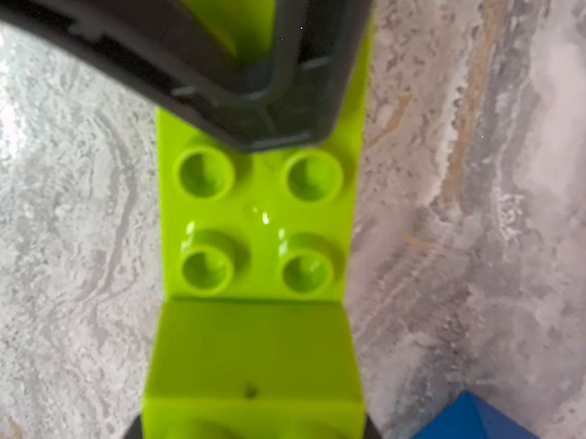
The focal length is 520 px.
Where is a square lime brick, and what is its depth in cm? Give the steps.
Pixel: (255, 400)
Edge pixels: (144, 396), (363, 401)
Size in pixels = √((363 − 144)² + (401 − 396)²) = 219 px
Real size ≈ 3.2 cm
Distance from the camera = focal length × real size ÷ size in pixels = 520 × 3.2 ÷ 219 = 7.6 cm
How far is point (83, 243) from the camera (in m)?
0.134
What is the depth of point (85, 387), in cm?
15.2
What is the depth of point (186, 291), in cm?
8.9
